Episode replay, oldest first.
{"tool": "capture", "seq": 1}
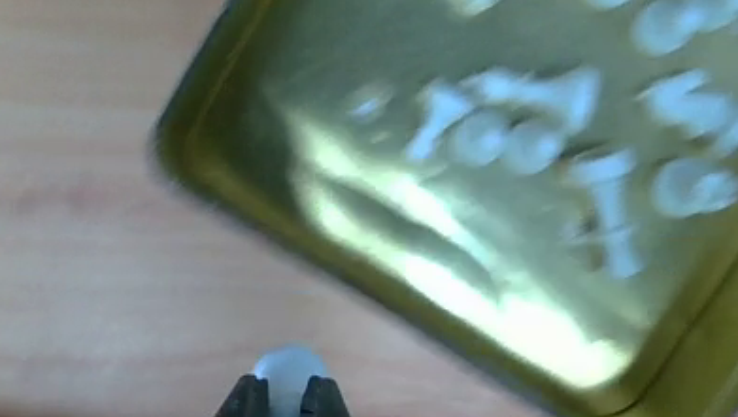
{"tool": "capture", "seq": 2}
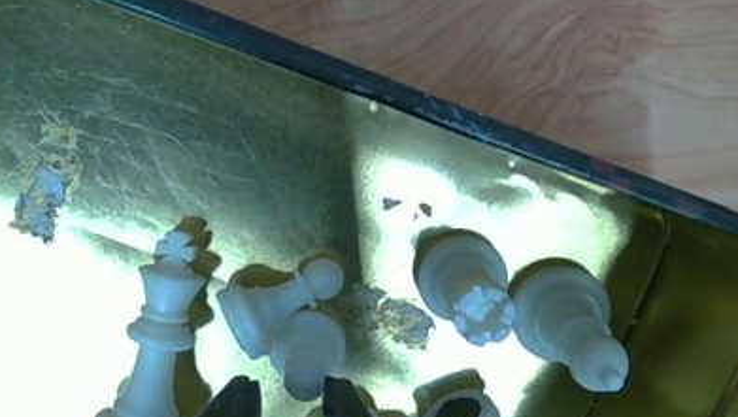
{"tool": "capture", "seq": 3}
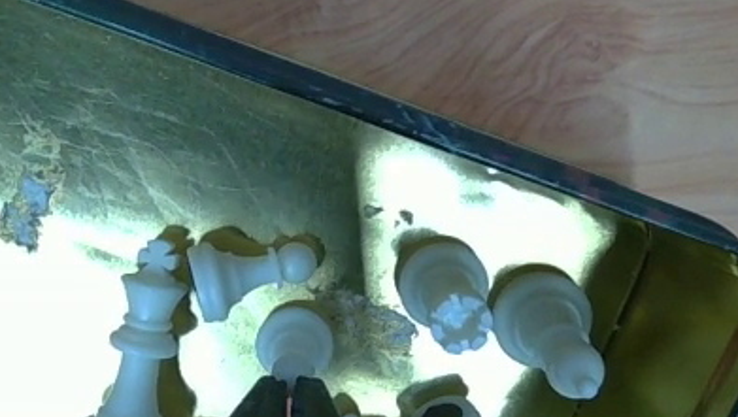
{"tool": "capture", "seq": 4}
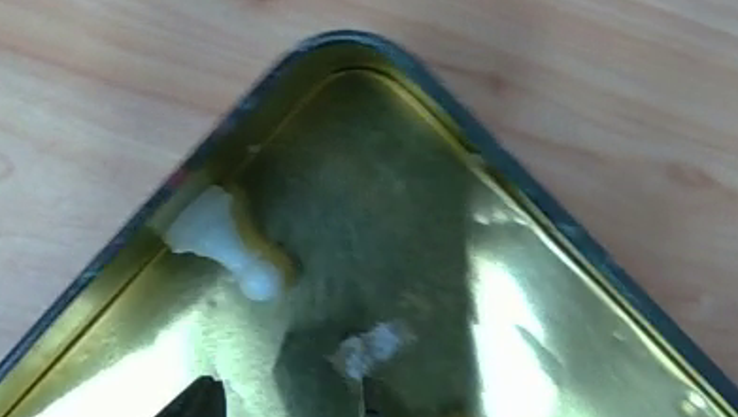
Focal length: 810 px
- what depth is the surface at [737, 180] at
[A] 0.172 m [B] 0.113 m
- [A] 0.172 m
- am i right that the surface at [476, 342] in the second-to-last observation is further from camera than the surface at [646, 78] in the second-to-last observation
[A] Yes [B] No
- [B] No
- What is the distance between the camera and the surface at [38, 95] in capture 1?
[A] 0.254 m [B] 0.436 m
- [A] 0.254 m
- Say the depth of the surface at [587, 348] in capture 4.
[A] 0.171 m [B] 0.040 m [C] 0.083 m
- [A] 0.171 m
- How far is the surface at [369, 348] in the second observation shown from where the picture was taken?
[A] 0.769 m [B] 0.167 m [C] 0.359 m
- [B] 0.167 m
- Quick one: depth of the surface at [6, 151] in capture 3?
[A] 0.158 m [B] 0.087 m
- [A] 0.158 m
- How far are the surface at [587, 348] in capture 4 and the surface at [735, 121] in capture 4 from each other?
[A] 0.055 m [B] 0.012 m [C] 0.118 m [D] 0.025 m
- [A] 0.055 m
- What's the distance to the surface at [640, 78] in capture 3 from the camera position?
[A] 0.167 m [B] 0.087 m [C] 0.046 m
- [A] 0.167 m
